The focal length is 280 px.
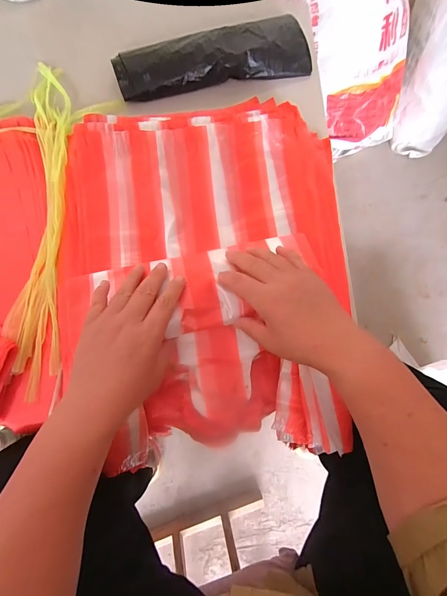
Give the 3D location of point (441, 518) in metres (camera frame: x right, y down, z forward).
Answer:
(0.173, 0.175, 0.224)

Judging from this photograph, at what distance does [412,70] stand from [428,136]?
219 mm

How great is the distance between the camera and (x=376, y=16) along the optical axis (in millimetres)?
668

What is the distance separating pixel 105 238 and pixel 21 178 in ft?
0.63

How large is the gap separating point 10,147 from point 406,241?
3.423 feet

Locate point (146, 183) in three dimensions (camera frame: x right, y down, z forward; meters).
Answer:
(-0.107, -0.160, 0.395)

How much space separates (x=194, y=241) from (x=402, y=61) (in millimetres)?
893

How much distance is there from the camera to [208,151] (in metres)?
0.40

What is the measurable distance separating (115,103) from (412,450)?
25.46 inches

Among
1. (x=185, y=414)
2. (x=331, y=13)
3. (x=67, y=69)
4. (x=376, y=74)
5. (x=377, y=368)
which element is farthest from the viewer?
(x=376, y=74)

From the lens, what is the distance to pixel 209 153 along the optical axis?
0.40 m

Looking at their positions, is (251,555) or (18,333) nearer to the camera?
(18,333)

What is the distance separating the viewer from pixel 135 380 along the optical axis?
27.4 centimetres

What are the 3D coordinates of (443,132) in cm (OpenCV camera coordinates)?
(75.5, -56.8, 96.9)

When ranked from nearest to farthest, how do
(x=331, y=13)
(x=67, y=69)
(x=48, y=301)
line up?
1. (x=48, y=301)
2. (x=67, y=69)
3. (x=331, y=13)

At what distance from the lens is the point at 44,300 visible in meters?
0.38

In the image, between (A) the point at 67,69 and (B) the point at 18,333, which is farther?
(A) the point at 67,69

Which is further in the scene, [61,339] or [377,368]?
[61,339]

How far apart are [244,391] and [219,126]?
36.2cm

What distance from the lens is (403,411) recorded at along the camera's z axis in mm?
240

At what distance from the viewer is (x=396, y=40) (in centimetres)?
73.8

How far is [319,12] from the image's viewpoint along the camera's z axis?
0.69m

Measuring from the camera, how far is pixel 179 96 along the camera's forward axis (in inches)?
20.78
